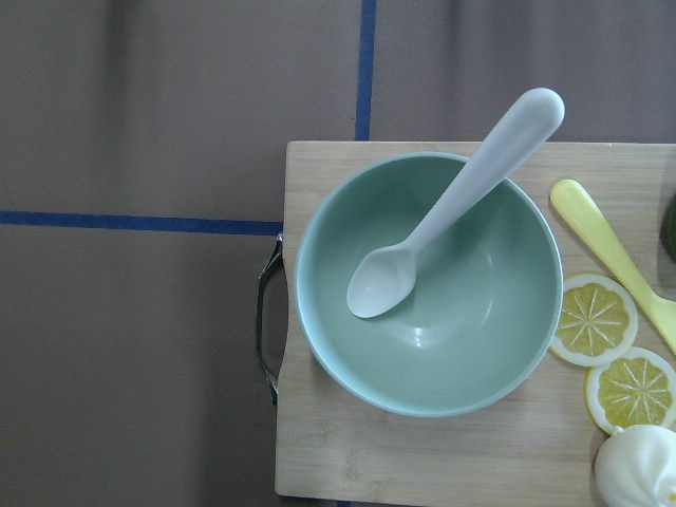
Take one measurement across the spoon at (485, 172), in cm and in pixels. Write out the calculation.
Actual size ≈ 16.0 cm
Opposite edges: (352, 310), (560, 97)
Size in the image = √((560 − 352)² + (310 − 97)²) = 298 px
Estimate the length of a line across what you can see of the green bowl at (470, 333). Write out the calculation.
Actual size ≈ 13.4 cm
Opposite edges: (428, 153), (428, 416)
Size in the image = 416 − 153 = 263 px
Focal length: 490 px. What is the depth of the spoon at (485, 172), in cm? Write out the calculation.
Distance = focal length × actual size / size in the image = 490 × 16.0 / 298 = 26.3 cm
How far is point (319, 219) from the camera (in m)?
0.263
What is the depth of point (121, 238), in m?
0.358
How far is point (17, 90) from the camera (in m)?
0.369
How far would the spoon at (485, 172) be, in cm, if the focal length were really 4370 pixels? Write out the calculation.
Distance = focal length × actual size / size in the image = 4370 × 16.0 / 298 = 234.6 cm
